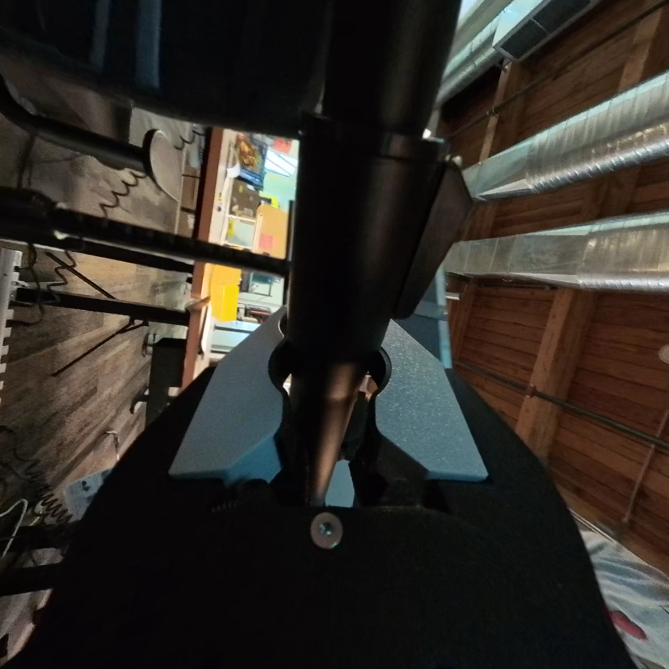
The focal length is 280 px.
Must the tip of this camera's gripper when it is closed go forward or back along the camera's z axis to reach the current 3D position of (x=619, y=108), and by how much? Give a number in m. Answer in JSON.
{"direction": "forward", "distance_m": 1.506}

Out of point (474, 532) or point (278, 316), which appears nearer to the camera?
point (474, 532)

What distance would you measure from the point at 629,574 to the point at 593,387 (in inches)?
46.55

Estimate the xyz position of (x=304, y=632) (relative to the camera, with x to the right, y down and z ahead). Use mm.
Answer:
(-4, 42, 40)

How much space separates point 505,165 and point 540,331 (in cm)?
149.3

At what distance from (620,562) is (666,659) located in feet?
1.41

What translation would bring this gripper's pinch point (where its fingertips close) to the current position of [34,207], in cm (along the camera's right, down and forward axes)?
(-27.2, -10.1, 10.2)

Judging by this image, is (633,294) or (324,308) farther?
(633,294)

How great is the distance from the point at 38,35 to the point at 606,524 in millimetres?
3051

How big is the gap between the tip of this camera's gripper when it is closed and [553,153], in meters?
2.73

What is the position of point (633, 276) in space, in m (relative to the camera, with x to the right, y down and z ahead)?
(1.710, -0.330, 1.607)

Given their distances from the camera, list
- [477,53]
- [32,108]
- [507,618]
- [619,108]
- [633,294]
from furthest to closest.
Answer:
[477,53] → [633,294] → [619,108] → [32,108] → [507,618]

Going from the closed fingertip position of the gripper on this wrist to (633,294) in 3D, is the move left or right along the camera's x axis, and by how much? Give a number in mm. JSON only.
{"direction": "right", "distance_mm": 2166}

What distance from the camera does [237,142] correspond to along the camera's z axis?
1.31 meters

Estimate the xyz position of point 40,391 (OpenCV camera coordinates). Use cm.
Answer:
(-134.1, 26.0, 128.2)

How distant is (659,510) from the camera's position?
5.886 ft

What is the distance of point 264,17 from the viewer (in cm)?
43.8

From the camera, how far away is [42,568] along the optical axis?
48.44 inches

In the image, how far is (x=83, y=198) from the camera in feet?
4.56

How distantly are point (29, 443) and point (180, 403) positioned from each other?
1823mm

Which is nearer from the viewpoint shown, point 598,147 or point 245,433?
point 245,433

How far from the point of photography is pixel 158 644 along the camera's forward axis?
0.04m

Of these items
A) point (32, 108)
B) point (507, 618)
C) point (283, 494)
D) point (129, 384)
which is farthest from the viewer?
point (129, 384)

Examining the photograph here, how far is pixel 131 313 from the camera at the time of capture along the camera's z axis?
111.7cm

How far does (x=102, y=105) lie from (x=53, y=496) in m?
1.95

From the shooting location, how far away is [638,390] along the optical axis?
6.378ft

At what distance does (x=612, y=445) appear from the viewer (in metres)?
2.04
